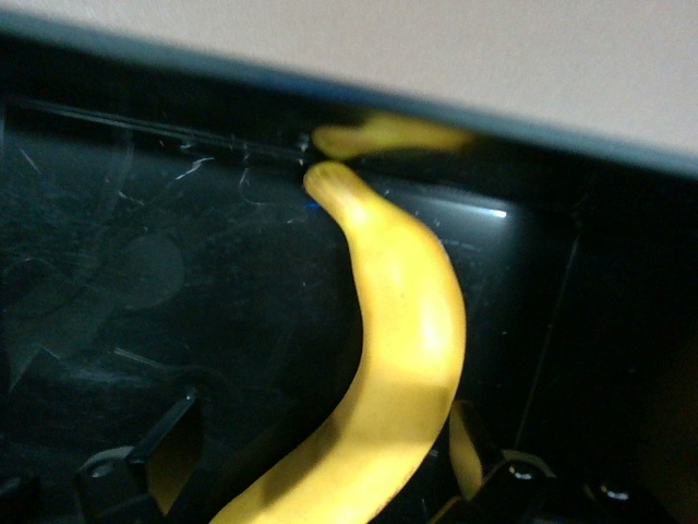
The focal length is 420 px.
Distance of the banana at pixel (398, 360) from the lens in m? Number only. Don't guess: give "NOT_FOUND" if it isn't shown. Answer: 0.145
